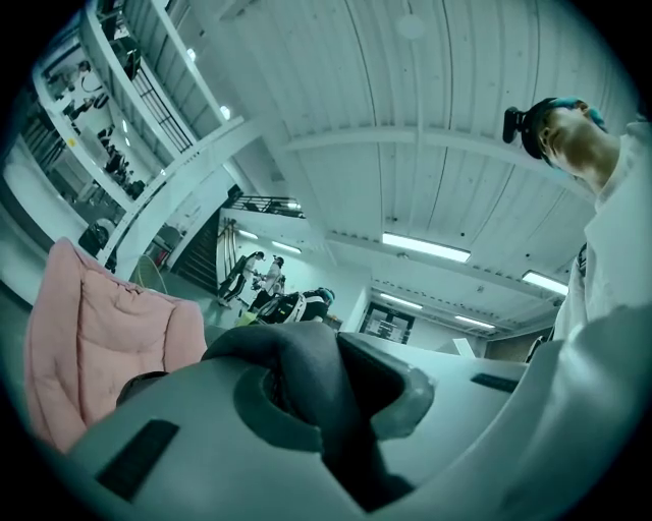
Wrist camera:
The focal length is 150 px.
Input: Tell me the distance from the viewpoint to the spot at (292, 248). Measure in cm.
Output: Approximately 454.7 cm.
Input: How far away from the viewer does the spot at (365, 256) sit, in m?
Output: Approximately 3.708 m.
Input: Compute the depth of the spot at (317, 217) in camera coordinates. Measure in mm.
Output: Approximately 2959 mm.
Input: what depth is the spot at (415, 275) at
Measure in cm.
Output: Approximately 331.0 cm.
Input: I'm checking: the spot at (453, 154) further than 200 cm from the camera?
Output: Nope.
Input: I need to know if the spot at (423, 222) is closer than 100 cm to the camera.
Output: Nope.
